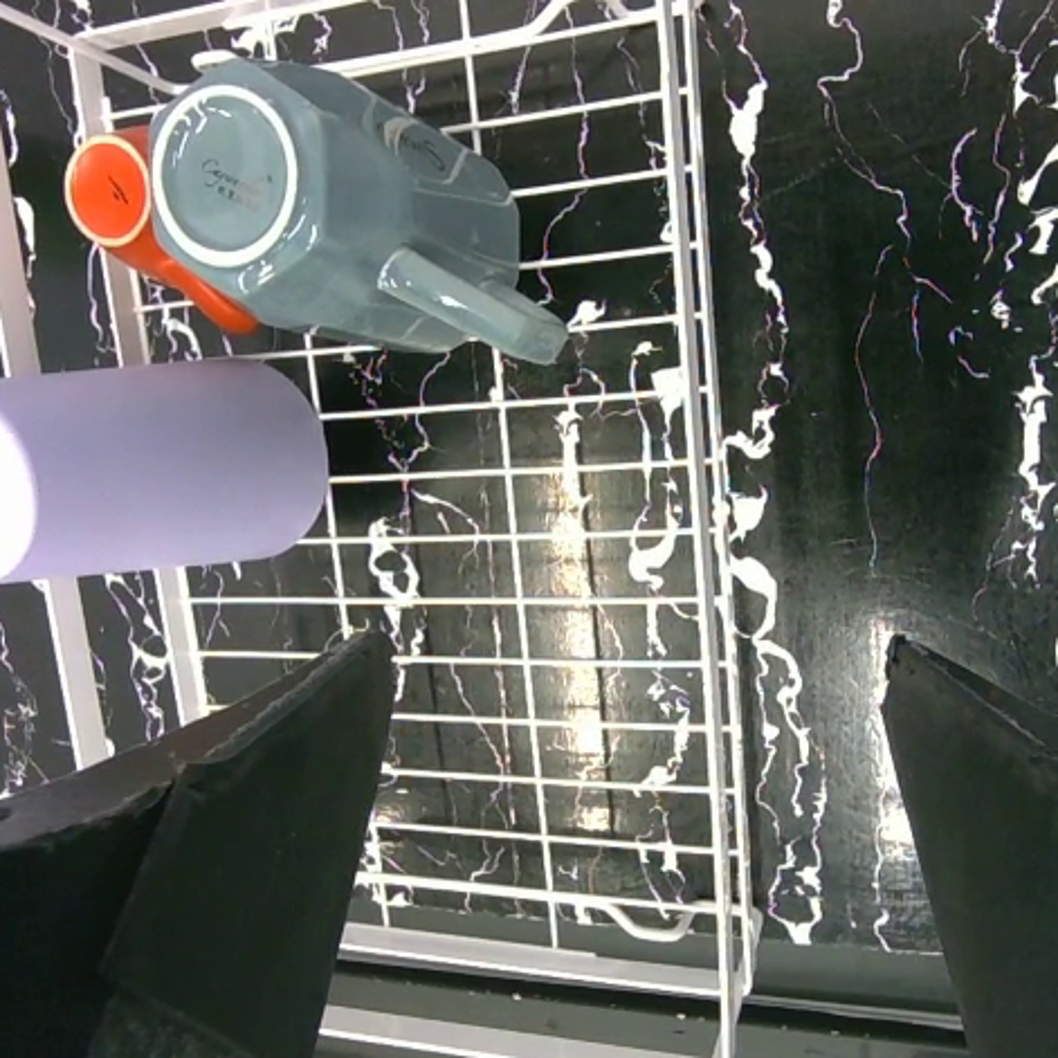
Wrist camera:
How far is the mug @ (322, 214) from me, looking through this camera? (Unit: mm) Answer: 237mm, roughly.
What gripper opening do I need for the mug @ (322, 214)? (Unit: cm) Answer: Probably around 7.1cm.
